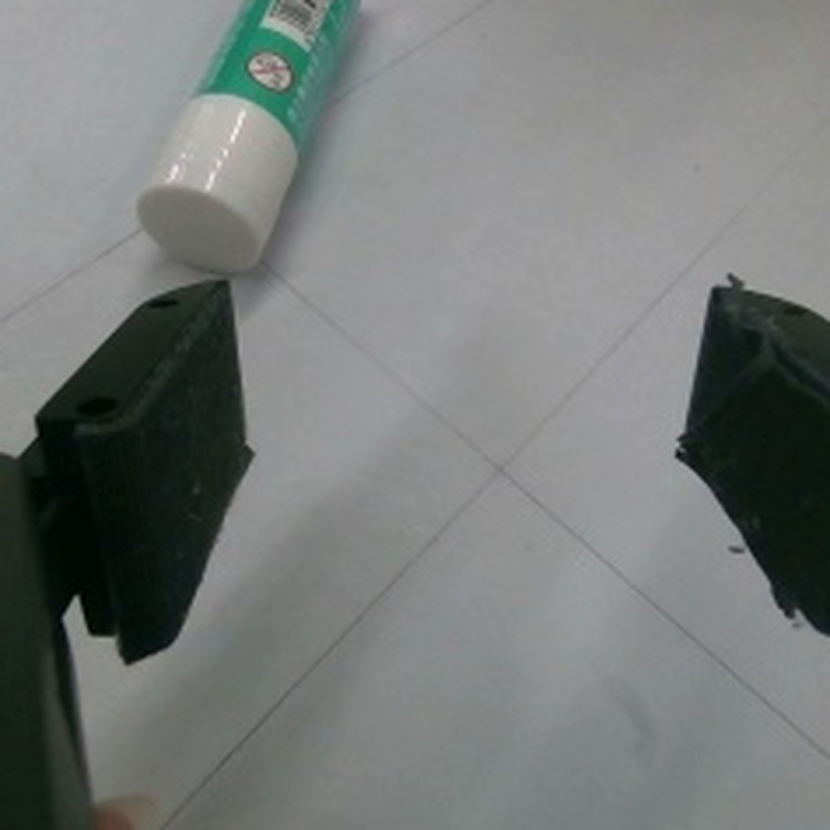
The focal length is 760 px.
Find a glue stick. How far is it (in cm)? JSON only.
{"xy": [229, 162], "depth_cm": 14.6}
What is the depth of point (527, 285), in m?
0.17
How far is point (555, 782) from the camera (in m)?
0.12
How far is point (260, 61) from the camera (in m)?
0.16
